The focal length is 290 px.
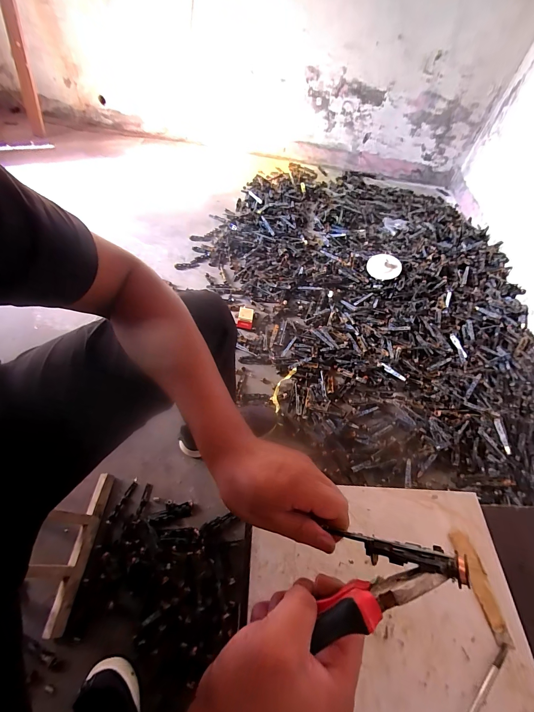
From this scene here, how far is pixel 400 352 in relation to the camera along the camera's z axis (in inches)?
42.25

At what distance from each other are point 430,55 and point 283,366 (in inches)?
69.78

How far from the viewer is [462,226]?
5.014 ft

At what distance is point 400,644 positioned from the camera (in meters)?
0.303

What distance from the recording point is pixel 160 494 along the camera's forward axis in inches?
30.36

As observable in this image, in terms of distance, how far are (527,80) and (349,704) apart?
2.354 meters

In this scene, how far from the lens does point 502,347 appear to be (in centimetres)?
111.2

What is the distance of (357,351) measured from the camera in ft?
3.559

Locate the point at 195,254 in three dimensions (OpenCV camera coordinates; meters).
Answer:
(-0.332, -0.469, 1.348)

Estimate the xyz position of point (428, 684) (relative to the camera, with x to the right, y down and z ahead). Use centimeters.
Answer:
(15.9, 32.4, 28.7)

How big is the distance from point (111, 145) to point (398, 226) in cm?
193.2

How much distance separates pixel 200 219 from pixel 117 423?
1.356 m

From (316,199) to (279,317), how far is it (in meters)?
0.965

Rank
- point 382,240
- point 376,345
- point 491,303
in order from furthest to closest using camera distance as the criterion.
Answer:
point 382,240 > point 491,303 > point 376,345

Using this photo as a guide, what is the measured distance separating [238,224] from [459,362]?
1167mm

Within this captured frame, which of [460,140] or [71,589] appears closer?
[71,589]

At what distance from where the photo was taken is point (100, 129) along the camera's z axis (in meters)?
1.929

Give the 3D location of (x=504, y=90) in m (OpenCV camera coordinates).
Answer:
(1.237, -1.386, 1.517)

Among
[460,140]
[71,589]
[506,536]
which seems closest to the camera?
[506,536]

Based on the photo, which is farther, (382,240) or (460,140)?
(460,140)

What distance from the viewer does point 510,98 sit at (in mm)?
1515

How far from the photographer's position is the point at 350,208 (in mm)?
1635
